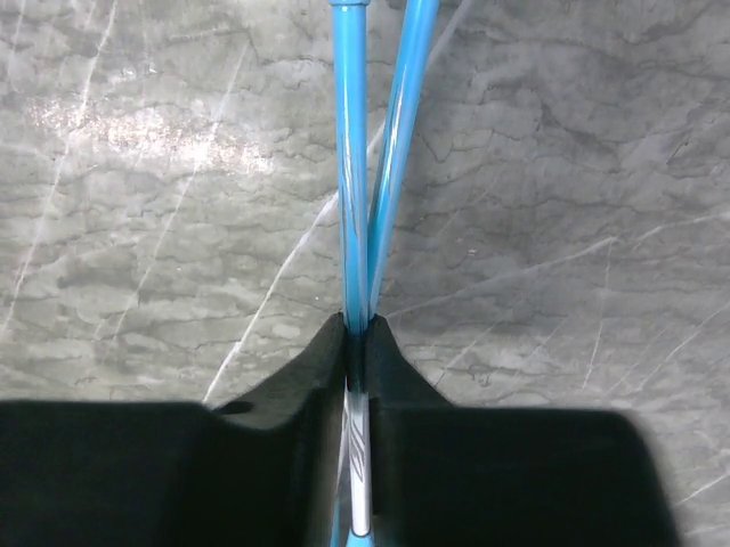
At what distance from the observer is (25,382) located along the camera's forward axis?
18.0cm

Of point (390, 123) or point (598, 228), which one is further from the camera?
point (598, 228)

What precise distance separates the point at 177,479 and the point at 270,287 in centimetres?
12.0

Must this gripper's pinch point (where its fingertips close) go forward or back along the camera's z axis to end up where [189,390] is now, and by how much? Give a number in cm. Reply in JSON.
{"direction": "forward", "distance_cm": 3.3}

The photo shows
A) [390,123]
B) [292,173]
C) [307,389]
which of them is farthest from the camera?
[292,173]

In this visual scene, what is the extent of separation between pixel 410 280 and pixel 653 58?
0.312ft

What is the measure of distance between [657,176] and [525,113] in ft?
0.158

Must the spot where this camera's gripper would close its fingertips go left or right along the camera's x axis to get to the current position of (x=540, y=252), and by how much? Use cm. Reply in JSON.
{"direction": "right", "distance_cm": 6.1}

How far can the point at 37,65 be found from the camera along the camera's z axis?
0.396 ft

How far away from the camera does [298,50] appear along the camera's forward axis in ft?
0.392

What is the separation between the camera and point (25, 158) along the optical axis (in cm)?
13.4

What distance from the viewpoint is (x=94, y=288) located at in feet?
0.517

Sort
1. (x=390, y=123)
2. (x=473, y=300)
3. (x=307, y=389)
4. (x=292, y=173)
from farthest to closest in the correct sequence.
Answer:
1. (x=473, y=300)
2. (x=292, y=173)
3. (x=390, y=123)
4. (x=307, y=389)

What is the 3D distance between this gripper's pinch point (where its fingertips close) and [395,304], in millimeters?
19

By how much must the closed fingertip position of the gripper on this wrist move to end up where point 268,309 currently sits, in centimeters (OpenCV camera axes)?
(-3.3, -0.5, 1.3)

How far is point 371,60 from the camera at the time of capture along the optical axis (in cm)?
12.1

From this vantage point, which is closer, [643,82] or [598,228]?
[643,82]

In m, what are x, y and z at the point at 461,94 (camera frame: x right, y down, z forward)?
(0.025, -0.050, 0.125)

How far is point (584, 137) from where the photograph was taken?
0.431 ft

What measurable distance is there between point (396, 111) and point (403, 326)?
81 millimetres

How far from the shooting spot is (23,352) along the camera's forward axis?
0.172 m

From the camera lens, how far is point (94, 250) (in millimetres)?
150

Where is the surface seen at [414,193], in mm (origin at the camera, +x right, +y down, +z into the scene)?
(13, -24, 140)

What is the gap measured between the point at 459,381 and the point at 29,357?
0.170 m

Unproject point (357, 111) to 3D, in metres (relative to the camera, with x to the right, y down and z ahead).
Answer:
(-0.004, -0.036, 0.101)

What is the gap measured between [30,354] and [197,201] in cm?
10.1

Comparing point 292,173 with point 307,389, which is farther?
point 292,173
